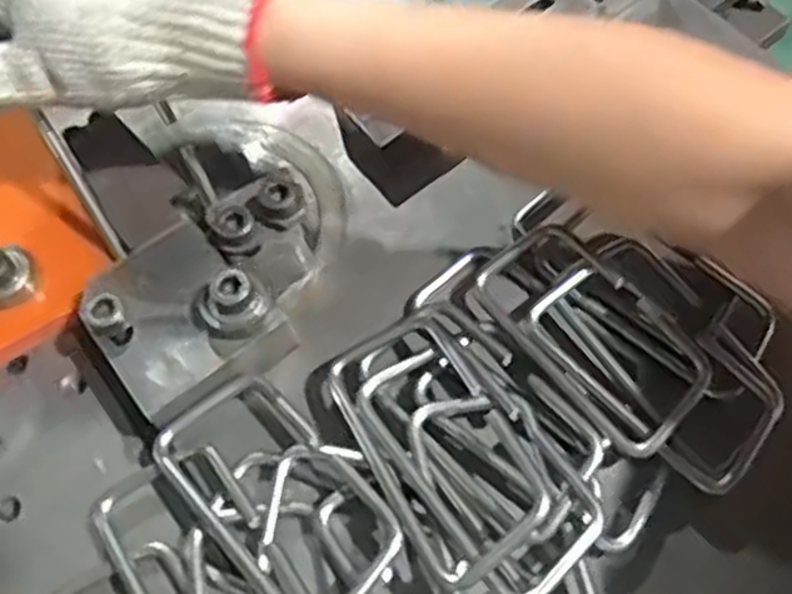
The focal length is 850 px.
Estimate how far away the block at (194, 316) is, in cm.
36.0
